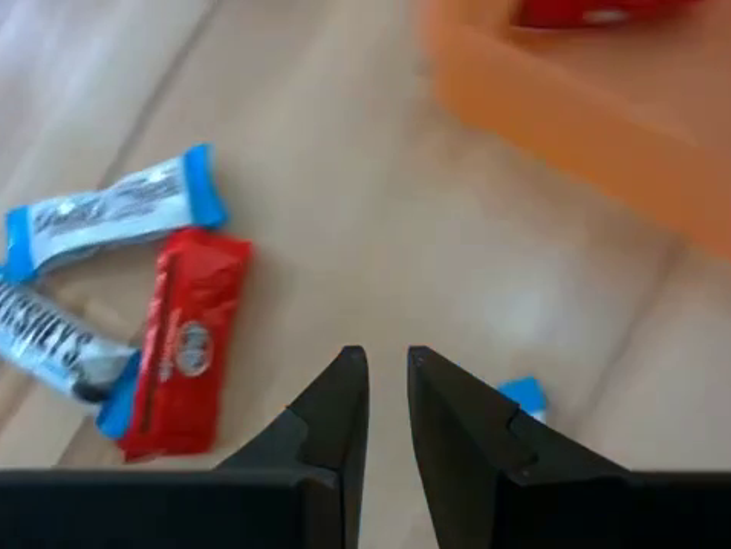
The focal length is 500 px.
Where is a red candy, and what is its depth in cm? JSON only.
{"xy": [204, 260], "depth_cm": 18.6}
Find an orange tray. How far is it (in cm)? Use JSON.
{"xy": [669, 106], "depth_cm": 18.6}
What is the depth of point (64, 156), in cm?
21.2
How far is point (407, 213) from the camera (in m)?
0.194
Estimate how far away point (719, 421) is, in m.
0.176
